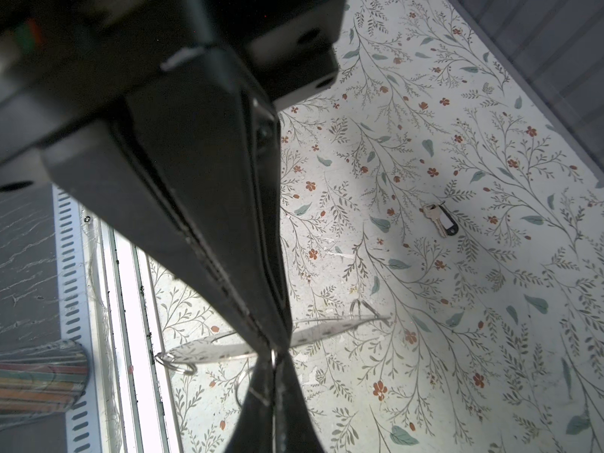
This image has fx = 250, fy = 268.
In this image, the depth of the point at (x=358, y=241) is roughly 392 millimetres.
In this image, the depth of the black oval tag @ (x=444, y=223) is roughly 410 millimetres.
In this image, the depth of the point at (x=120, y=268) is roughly 351 millimetres.
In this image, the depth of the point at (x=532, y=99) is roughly 513 millimetres.
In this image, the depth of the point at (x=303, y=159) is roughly 428 millimetres.
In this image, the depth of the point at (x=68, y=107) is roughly 44 millimetres.
